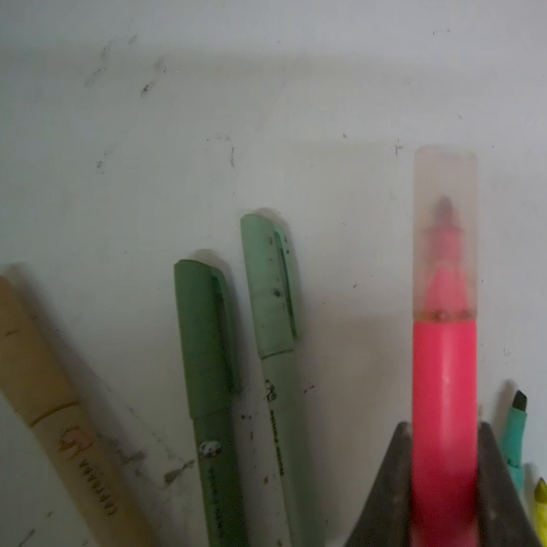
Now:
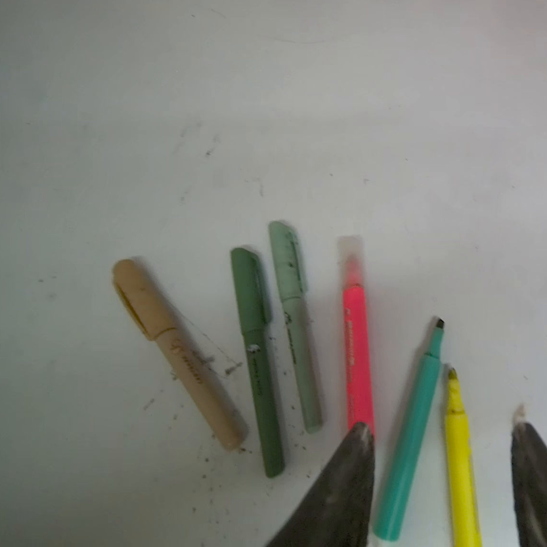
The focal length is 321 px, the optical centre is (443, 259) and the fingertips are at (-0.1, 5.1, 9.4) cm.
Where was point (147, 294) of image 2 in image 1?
[21, 342]
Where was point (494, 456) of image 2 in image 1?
out of view
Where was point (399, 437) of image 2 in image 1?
out of view
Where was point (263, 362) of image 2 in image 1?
[227, 468]
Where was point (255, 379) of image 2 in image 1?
[212, 506]
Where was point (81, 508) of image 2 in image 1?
out of view
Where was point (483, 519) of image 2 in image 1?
out of view
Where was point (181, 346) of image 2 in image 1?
[80, 441]
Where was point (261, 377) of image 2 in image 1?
[223, 503]
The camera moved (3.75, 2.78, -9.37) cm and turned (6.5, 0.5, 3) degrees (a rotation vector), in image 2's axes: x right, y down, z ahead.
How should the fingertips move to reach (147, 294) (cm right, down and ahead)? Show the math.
Match in image 1: (21, 342)
Lens distortion: small
Without the rotation = (21, 342) rotated by (-6.5, -0.5, -3) degrees = (2, 407)
Shift in x = 2 − 147 = -145 px
Pixels from centre = 2 − 443 = -441 px
Depth = (focal length × move right − pixels from centre × move ahead) ÷ shift = (321 × 3.75 − (-441) × (-9.37)) ÷ (-145) = (1203.75 − 4132.17) ÷ (-145) = -2928.42 ÷ (-145) = 20.2 cm
Right of the camera ≈ -18.7 cm
Down from the camera ≈ 2.0 cm
Offset = (right, down, depth) − fingertips = (-18.7, 2.0, 20.2) − (-0.1, 5.1, 9.4) = (-18.6, -3.1, 10.8) cm
Would the fingertips close on that exact spot? no
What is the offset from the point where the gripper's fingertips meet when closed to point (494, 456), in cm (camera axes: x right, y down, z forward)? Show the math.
Match in image 1: out of view, so can't triangulate
Depth by eye ≈ 20.4 cm
Right of the camera ≈ 3.2 cm
Down from the camera ≈ 11.7 cm
Offset = (right, down, depth) − fingertips = (3.2, 11.7, 20.4) − (-0.1, 5.1, 9.4) = (3.3, 6.6, 11.0) cm
Would the fingertips close on that exact spot? no
